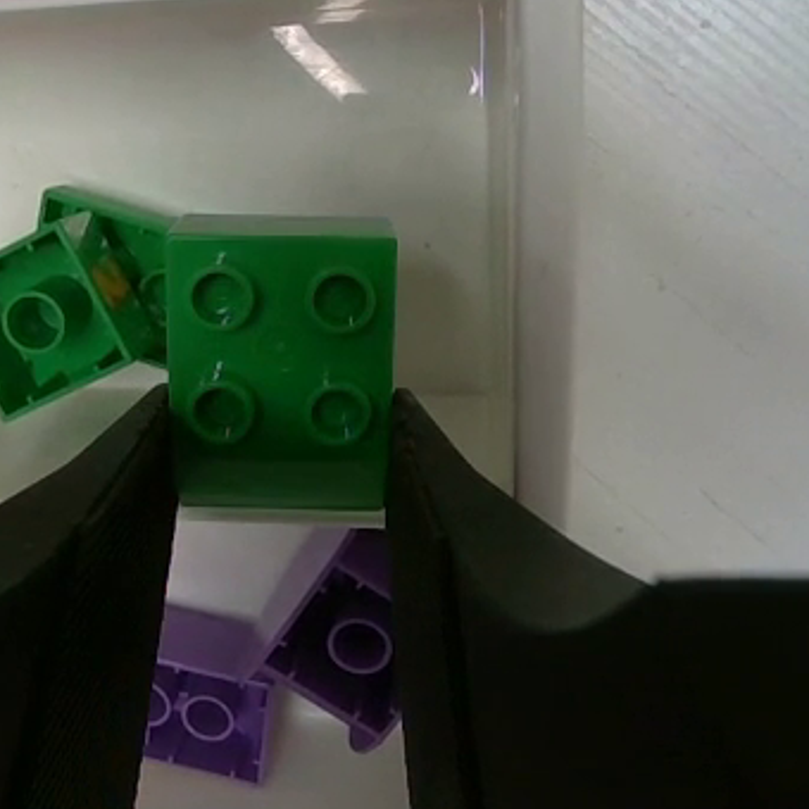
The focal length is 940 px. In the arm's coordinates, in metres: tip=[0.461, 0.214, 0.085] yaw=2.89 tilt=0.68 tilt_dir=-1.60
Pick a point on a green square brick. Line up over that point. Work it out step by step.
Green square brick: pixel (281, 303)
Spot straight below the gripper: (282, 410)
Offset right in the image: about 0.002 m
Offset up in the image: about 0.020 m
Image right, in the arm's axes = (cos(yaw), sin(yaw)) = (cos(2.89), sin(2.89)) = (-0.969, 0.249)
Image up, in the arm's axes = (-sin(yaw), cos(yaw)) = (-0.249, -0.969)
Move = offset right * image right + offset up * image up = 0.002 * (-0.969, 0.249) + 0.020 * (-0.249, -0.969) = (-0.007, -0.019) m
Target = tip + move = (0.461, 0.214) + (-0.007, -0.019) = (0.454, 0.195) m
Distance to move = sqrt((-0.007)^2 + (-0.019)^2) = 0.02025 m
Lined up before moving (within 0.02 m)? 0.02025 >= 0.02, so no
